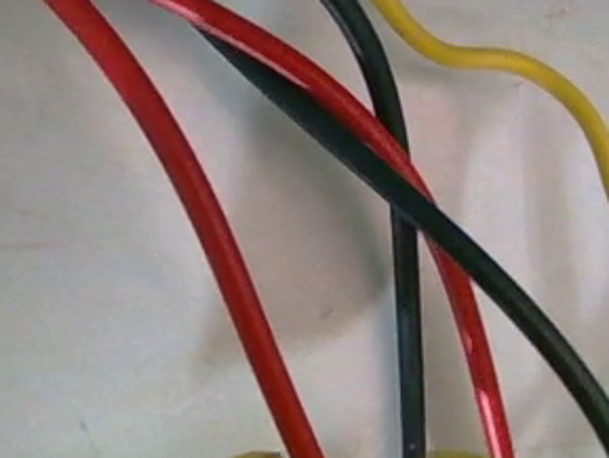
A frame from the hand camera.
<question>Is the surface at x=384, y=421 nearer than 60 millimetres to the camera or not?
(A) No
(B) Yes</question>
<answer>A</answer>
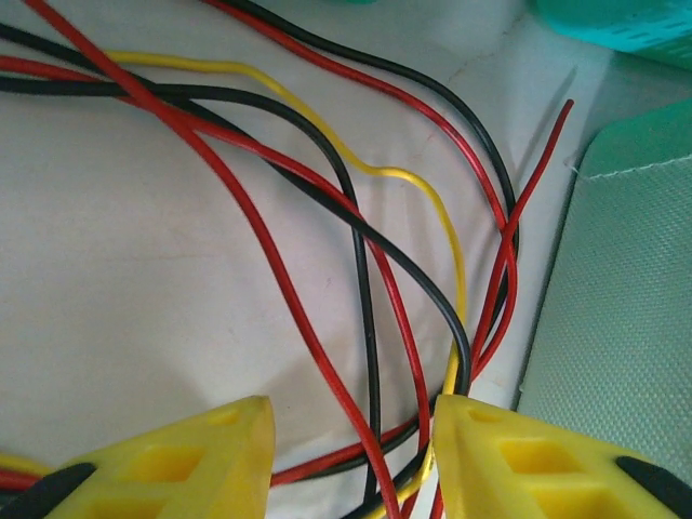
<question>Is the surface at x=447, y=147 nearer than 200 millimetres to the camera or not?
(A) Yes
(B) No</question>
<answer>A</answer>
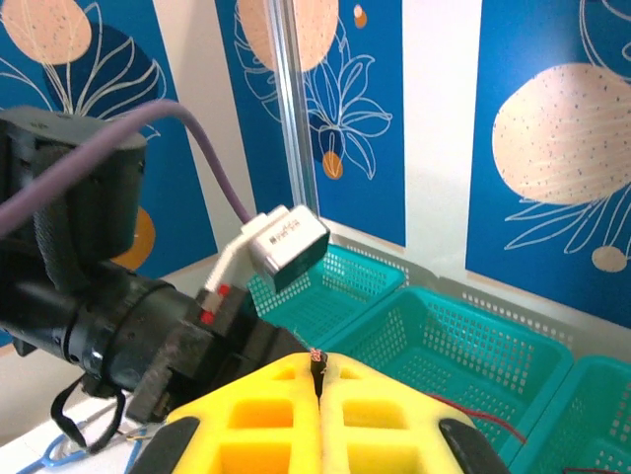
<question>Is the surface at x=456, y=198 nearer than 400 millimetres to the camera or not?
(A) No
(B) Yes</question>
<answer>A</answer>
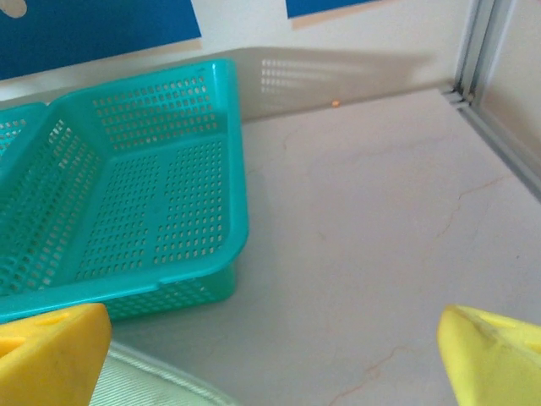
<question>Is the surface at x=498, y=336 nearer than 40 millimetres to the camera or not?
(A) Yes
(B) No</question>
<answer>B</answer>
